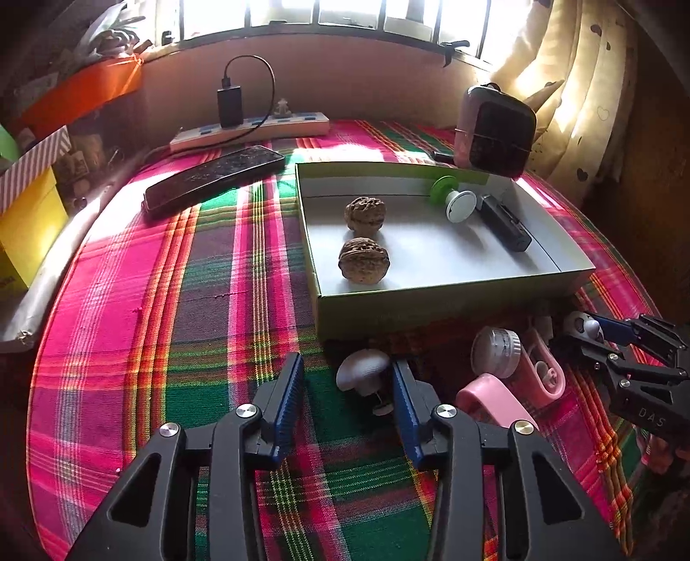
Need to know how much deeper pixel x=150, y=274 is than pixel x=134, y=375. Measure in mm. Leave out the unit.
48
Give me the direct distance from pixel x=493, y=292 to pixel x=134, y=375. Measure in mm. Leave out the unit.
209
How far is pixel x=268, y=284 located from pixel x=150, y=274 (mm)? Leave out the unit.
97
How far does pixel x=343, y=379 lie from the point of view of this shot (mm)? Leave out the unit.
110
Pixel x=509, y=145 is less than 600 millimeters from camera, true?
Yes.
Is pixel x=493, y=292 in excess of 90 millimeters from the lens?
Yes.
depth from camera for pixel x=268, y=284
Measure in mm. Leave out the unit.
160
